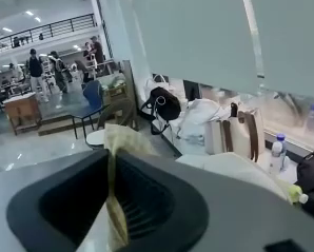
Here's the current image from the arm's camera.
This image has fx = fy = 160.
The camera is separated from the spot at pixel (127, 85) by 2.33 m.
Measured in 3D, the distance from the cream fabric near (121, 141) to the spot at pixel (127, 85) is 2.32 m.
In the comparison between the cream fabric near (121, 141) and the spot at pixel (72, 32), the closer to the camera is the cream fabric near (121, 141).
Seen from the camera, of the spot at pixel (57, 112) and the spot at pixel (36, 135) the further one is the spot at pixel (57, 112).
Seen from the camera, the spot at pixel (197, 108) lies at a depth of 1.19 m.
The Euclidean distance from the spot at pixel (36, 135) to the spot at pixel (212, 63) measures 3.07 m.
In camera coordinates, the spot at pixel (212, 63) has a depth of 1.04 m.
